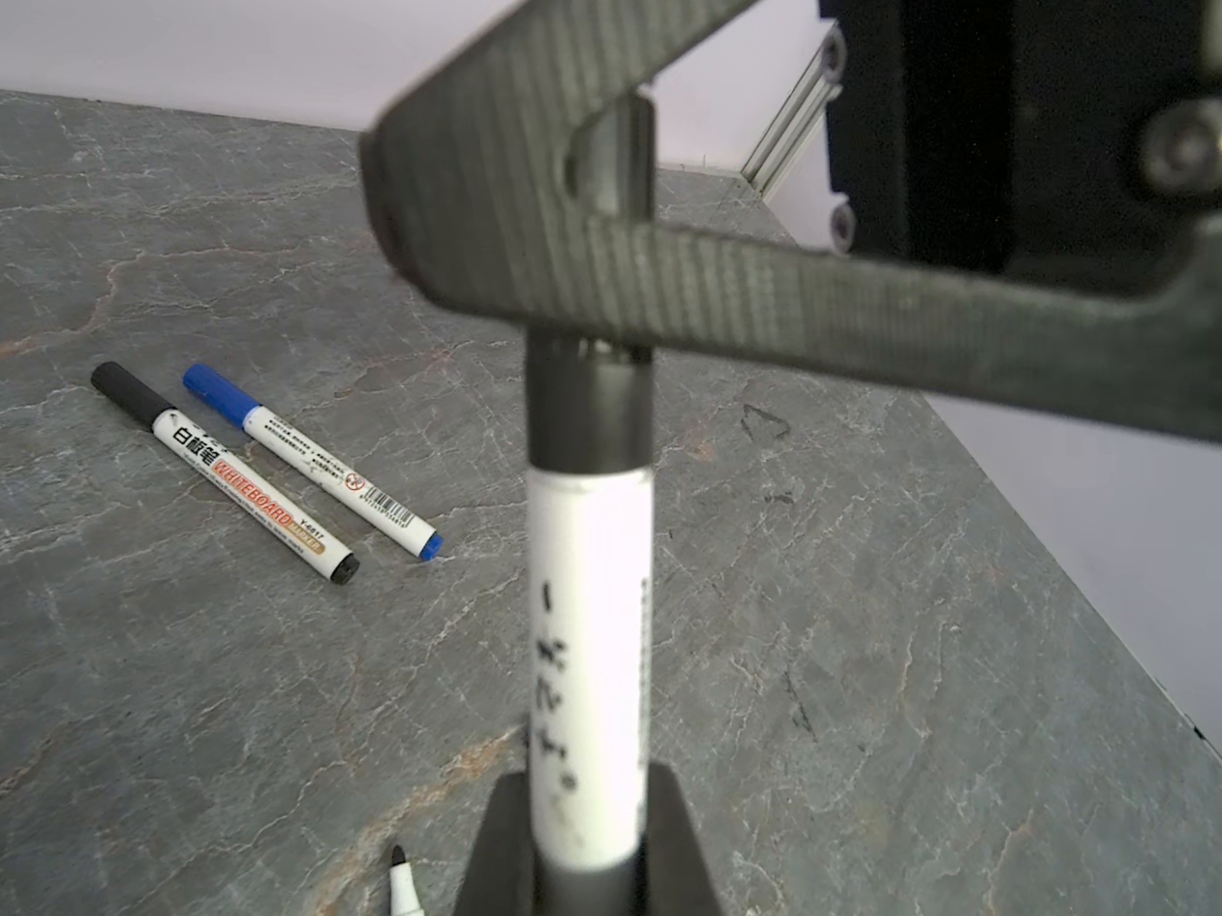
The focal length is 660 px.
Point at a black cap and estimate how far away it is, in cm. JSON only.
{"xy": [114, 382], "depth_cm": 28.3}
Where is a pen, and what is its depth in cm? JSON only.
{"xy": [276, 511], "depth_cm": 27.6}
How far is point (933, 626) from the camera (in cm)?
43.2
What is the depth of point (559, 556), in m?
0.067
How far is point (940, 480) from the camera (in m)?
0.543
